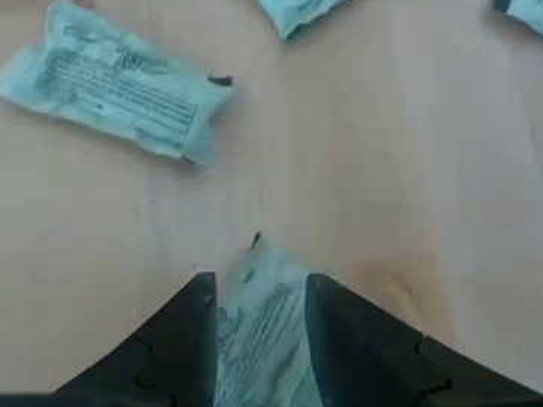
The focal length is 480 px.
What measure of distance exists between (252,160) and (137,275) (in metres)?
0.044

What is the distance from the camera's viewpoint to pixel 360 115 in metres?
0.146

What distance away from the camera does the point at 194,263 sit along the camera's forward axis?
0.124 metres

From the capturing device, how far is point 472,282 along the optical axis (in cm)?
14.7

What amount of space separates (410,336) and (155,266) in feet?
0.222

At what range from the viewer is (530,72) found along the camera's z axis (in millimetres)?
168

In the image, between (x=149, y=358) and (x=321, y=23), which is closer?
(x=149, y=358)

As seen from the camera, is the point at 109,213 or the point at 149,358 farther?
the point at 109,213

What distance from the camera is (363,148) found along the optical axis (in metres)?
0.145

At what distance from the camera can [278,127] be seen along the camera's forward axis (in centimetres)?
13.8

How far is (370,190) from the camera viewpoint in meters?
0.143

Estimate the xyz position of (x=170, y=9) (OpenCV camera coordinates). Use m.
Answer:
(-0.029, -0.055, 0.136)

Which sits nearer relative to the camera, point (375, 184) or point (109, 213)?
point (109, 213)

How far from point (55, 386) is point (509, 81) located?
6.37 inches

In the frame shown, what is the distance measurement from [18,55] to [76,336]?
0.073 meters

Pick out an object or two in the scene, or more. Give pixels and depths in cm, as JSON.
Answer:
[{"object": "sachet", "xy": [254, 363], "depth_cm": 12.1}]

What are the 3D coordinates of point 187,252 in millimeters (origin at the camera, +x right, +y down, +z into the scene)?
(-22, 13, 124)

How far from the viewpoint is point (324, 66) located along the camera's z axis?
0.479ft
